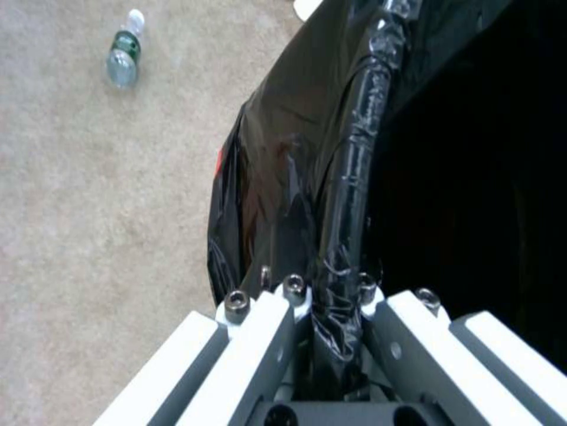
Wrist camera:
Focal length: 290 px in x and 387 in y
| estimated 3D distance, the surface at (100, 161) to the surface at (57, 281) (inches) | 7.2 |
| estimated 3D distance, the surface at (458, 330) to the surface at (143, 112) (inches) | 26.9 |
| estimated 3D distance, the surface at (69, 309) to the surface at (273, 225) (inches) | 19.2 |
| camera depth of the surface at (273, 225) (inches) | 4.9 |
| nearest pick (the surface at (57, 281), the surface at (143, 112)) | surface at (57, 281) |
